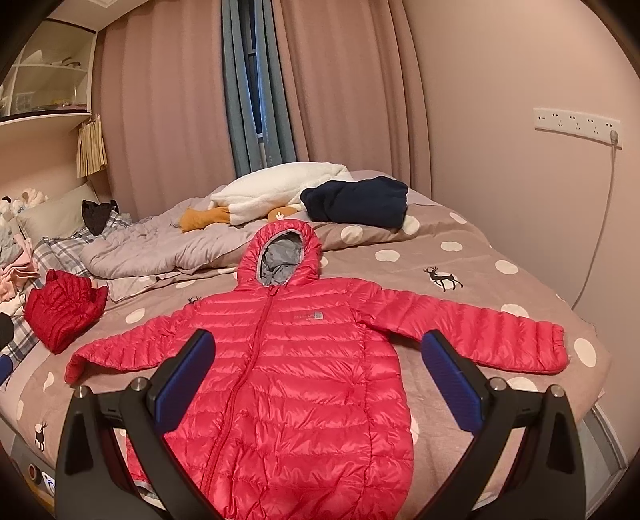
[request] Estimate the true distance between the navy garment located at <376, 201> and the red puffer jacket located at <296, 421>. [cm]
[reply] I get 58.3 centimeters.
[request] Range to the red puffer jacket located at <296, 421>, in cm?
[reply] 23.5 centimeters.
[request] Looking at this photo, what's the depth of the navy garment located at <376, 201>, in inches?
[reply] 26.0 inches or so.
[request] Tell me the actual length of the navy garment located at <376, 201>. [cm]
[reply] Approximately 30.9 centimeters.
